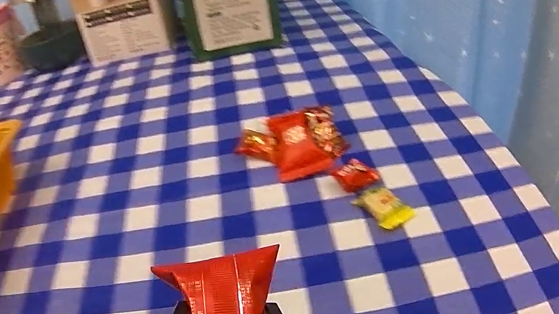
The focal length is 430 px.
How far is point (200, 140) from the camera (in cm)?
43.7
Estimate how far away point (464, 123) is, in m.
0.386
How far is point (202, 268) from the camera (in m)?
0.144
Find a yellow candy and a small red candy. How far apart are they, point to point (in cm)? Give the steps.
Yellow candy: at (383, 205), depth ≈ 31.5 cm
Small red candy: at (356, 176), depth ≈ 33.7 cm
Gap across the image ≈ 2.9 cm
Depth gap = 33.7 - 31.5 = 2.2 cm
Distance = √(gap across the image² + depth gap²) = √(2.9² + 2.2²) = 3.6 cm
